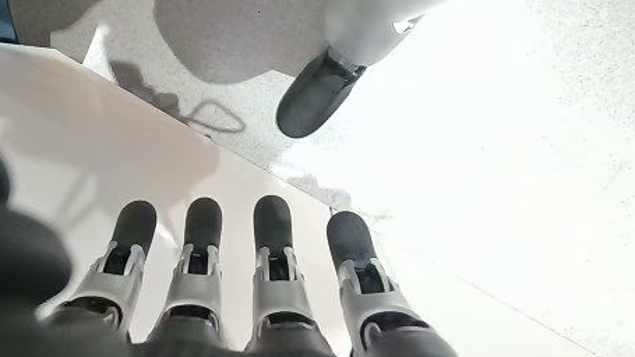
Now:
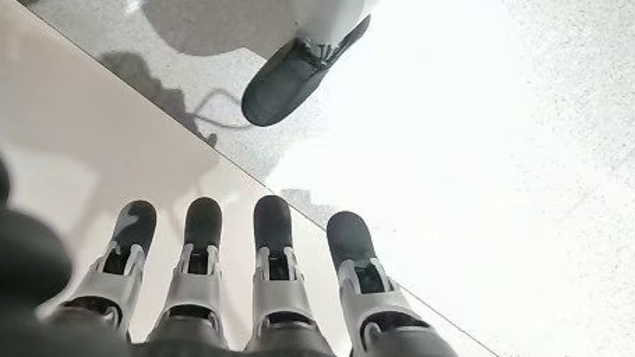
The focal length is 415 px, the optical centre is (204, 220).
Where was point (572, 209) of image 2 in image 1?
[609, 182]
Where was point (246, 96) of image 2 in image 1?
[280, 112]
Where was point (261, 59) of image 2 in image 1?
[291, 76]
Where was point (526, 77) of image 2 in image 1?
[550, 62]
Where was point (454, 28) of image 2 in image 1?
[474, 24]
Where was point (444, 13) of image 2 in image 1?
[463, 11]
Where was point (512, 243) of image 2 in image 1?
[554, 220]
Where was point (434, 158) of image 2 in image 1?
[468, 148]
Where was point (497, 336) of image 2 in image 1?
[549, 311]
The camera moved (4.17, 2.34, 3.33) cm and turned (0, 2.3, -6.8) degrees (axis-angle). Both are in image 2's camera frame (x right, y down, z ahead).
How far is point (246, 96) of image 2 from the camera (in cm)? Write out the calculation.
Same point in image 1: (280, 112)
Lens distortion: small
With the camera's turn undone = (280, 112) rotated by (0, -2.3, 6.8) degrees = (275, 121)
Shift in x = 275 − 246 = 29 px
Pixels from centre = 275 − 204 = 71 px
Depth = (focal length × move right − pixels from centre × move ahead) ÷ shift = (415 × 4.17 − 71 × 3.33) ÷ 29 = (1730.55 − 236.43) ÷ 29 = 1494.12 ÷ 29 = 51.5 cm
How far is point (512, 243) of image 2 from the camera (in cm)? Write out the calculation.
Same point in image 1: (554, 220)
Lens distortion: small
With the camera's turn undone = (554, 220) rotated by (0, -2.3, 6.8) degrees = (524, 259)
Shift in y = 259 − 243 = 16 px
Pixels from centre = 259 − 220 = 39 px
Depth = (focal length × move down − pixels from centre × move ahead) ÷ shift = (415 × 2.34 − 39 × 3.33) ÷ 16 = (971.1 − 129.87) ÷ 16 = 841.23 ÷ 16 = 52.6 cm
